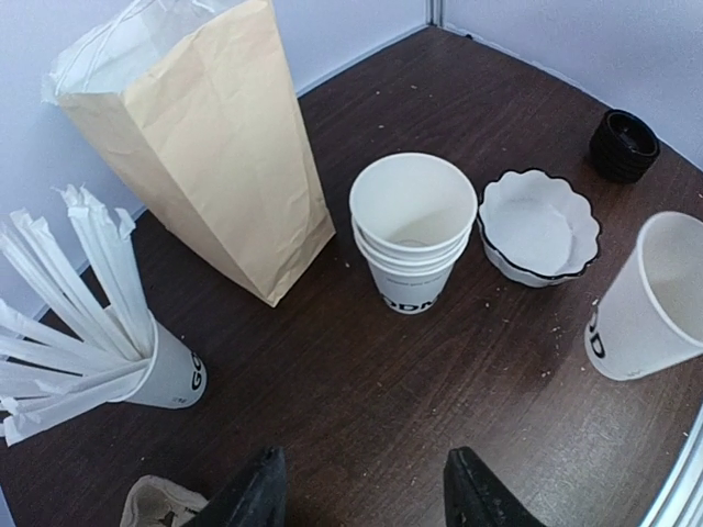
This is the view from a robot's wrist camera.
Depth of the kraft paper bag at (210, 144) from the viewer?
8.3 inches
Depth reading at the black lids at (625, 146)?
14.0 inches
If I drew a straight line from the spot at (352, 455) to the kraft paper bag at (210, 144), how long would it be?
10.8 inches
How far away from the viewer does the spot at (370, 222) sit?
10.6 inches
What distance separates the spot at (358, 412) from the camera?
12.6 inches
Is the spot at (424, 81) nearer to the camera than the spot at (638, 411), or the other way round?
The spot at (638, 411)
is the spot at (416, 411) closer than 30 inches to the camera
Yes
